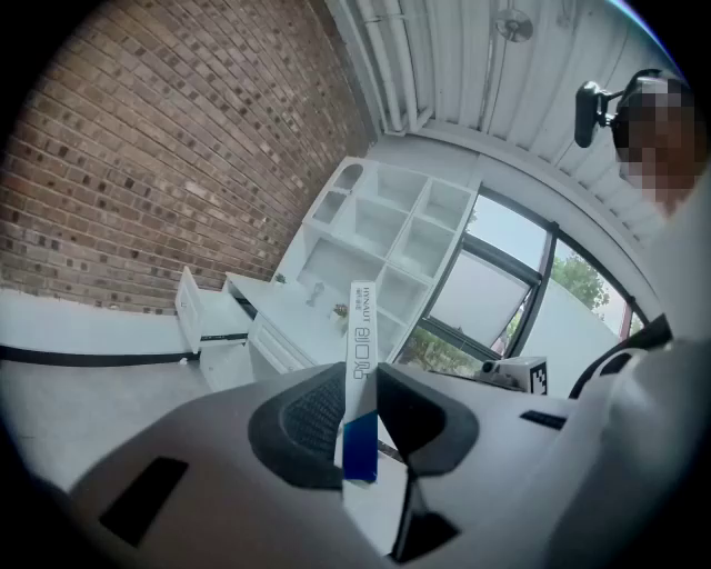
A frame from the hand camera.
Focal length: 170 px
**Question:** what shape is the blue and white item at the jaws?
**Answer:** It's a long, thin rectangular box.

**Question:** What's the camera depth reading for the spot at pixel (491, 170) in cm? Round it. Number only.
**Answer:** 110

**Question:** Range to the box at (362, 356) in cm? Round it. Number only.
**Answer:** 11

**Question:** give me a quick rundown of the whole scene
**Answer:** A wrist or hand-held gripper camera looks into a room with a brick wall, a white shelving unit and large dark-framed windows. A slim white and blue box is between the black jaws, and a person with a blurred face is at the right edge. The view is tilted and has strong fisheye distortion.

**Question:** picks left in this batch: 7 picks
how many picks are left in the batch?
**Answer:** 7 picks

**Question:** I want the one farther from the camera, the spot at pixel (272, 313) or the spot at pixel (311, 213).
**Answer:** spot at pixel (311, 213)

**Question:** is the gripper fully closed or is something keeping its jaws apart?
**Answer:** It's not fully closed; the jaws are held apart by a slim box between them.

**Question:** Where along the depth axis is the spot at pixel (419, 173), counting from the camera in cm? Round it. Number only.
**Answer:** 95

